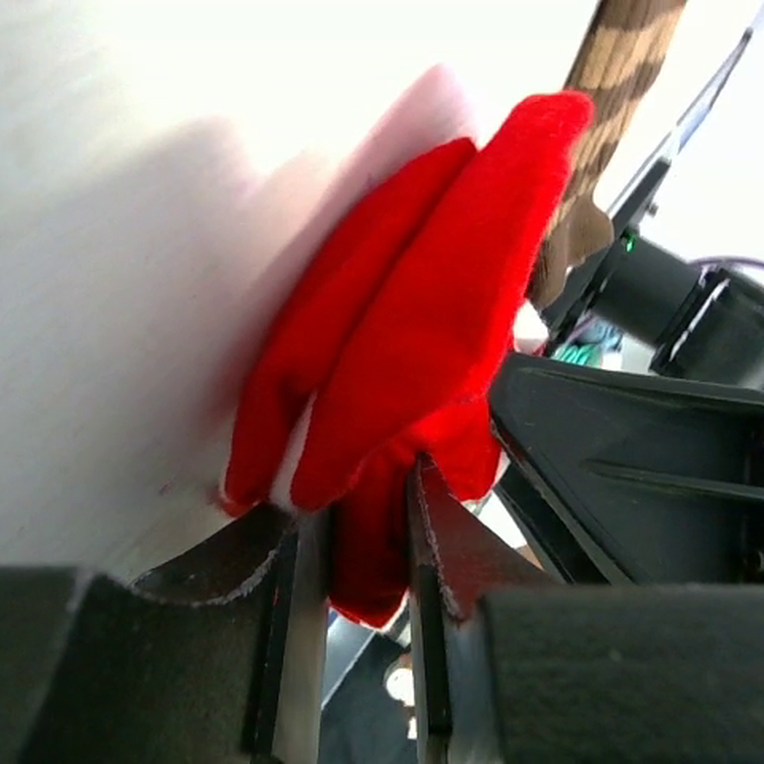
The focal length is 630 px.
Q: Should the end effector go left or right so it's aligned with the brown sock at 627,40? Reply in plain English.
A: The brown sock at 627,40 is positioned to the gripper's right.
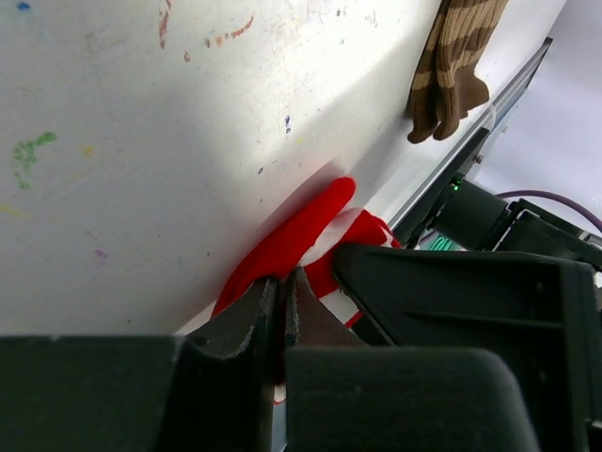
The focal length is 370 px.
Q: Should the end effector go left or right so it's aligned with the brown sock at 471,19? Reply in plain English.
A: The brown sock at 471,19 is positioned to the gripper's right.
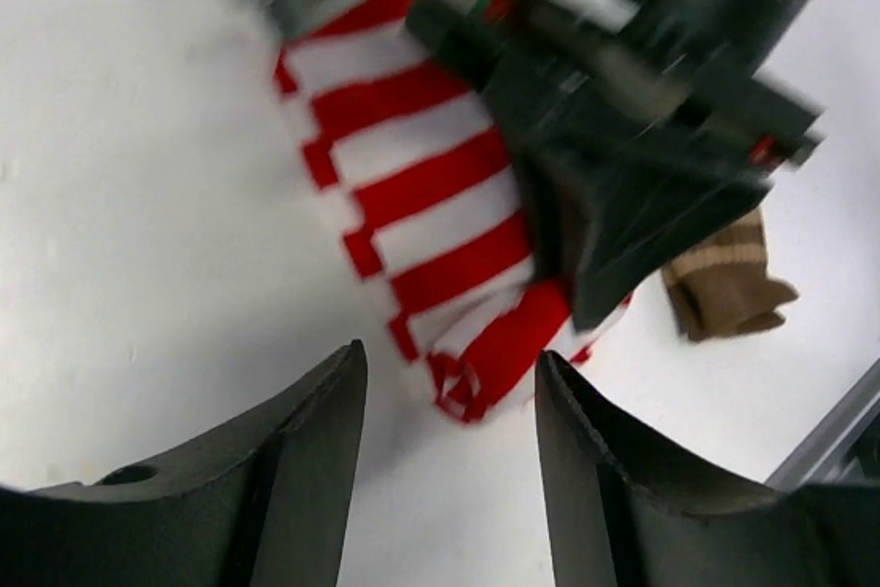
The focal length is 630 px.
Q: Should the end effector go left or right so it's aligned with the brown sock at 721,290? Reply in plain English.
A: The brown sock at 721,290 is positioned to the gripper's right.
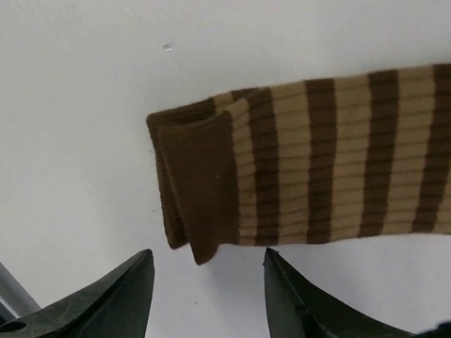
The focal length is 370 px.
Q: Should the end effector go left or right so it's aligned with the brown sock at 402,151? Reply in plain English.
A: The brown sock at 402,151 is positioned to the gripper's right.
